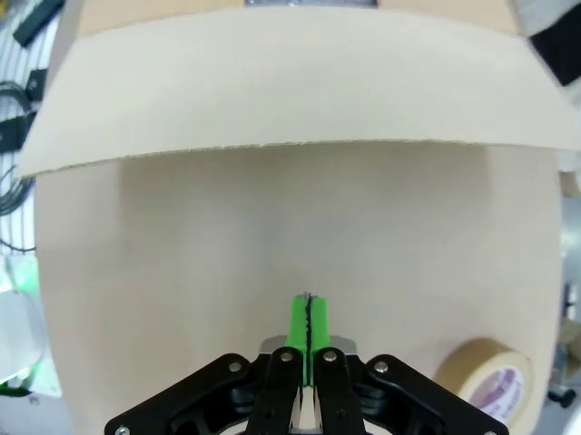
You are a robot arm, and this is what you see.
In this image, which is closer: point (65, 75) or point (90, 170)?
Point (65, 75)

how far away is point (372, 321) from the camera in this shot
Approximately 29 cm

How much distance separates the camera from point (538, 336)?
Approximately 30 cm

Seen from the camera, which is farther off, point (146, 91) or point (202, 323)?
Point (202, 323)

is point (178, 320) further away than 15 cm from cam
Yes

